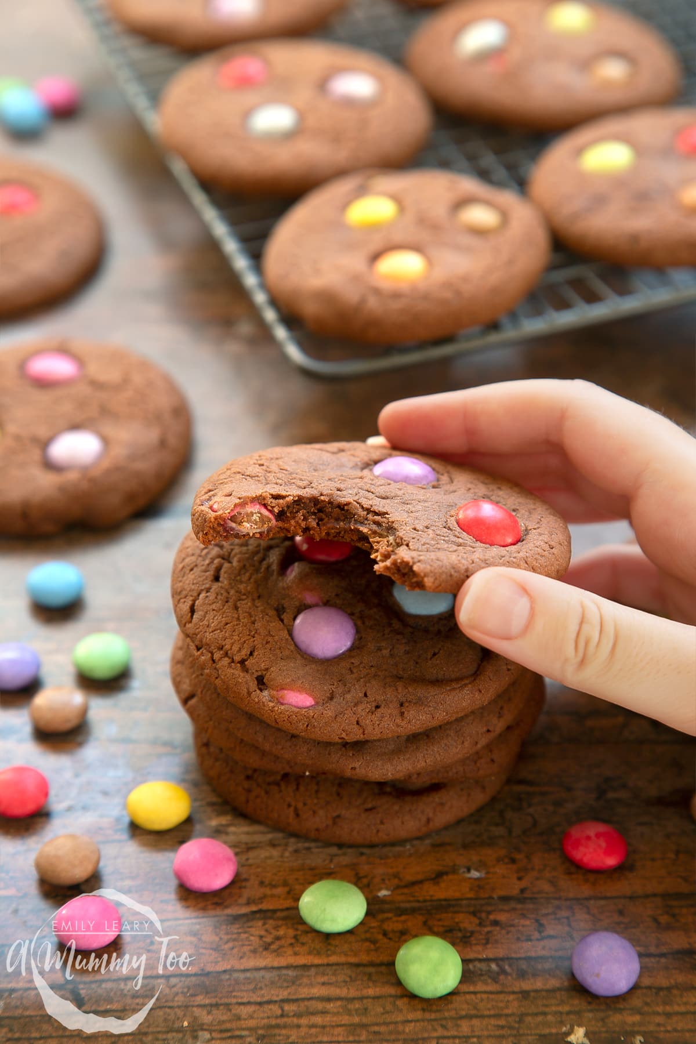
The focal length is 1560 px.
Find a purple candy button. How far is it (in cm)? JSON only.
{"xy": [605, 964], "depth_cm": 33.1}
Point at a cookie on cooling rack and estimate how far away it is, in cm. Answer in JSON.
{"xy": [405, 256], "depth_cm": 45.9}
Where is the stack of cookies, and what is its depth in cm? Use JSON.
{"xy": [351, 637], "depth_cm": 34.0}
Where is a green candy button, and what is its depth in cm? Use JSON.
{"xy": [332, 906], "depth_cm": 33.9}
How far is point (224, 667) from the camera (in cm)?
33.5
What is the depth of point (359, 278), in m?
0.45
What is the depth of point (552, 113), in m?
0.54
